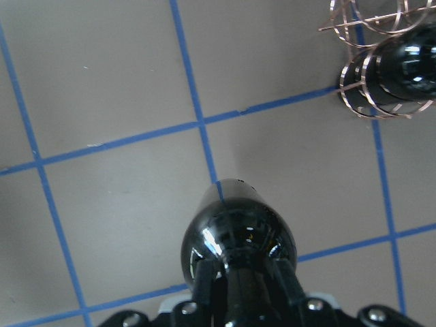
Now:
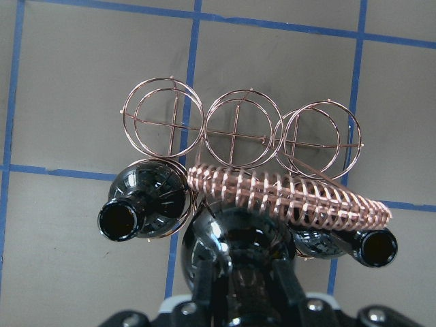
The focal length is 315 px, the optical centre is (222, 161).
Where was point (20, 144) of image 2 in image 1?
[205, 96]
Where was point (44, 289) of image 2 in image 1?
hidden
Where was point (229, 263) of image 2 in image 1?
moved
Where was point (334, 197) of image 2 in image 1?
out of view
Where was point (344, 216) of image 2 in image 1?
out of view
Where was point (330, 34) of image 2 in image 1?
out of view
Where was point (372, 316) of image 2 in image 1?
on the gripper
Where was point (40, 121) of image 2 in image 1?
[217, 67]
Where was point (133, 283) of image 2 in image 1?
[350, 189]
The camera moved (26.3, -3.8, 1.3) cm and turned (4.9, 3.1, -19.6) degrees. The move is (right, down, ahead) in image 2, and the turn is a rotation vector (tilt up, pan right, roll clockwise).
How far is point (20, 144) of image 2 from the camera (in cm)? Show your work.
Match in image 1: (205, 96)
Lens distortion: small
With the camera's turn undone = (205, 96) rotated by (-4.9, -3.1, 19.6) degrees = (207, 118)
Shift in x = 207 - 20 = 187 px
Pixels from centre = 207 - 222 = -15 px
Depth = (focal length * move right - pixels from centre * move ahead) / shift = (315 * 26.3 - (-15) * 1.3) / 187 = (8284.5 - (-19.5)) / 187 = 8304 / 187 = 44.4 cm
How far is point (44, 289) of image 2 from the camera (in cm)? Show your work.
Match in image 1: hidden, so can't triangulate
Estimated depth ~ 45.4 cm
